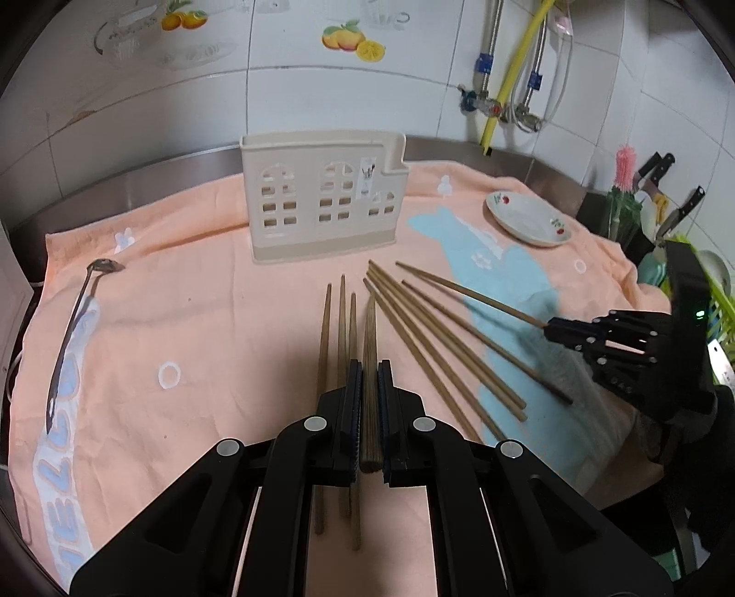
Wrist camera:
[INFO] the point at (155, 442) distance to camera: 15.4 cm
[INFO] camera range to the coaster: no coaster visible
[INFO] cream house-shaped utensil holder in view: yes
[INFO] the point at (523, 369) z distance from camera: 25.6 cm
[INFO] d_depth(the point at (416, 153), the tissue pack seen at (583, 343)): no tissue pack in view
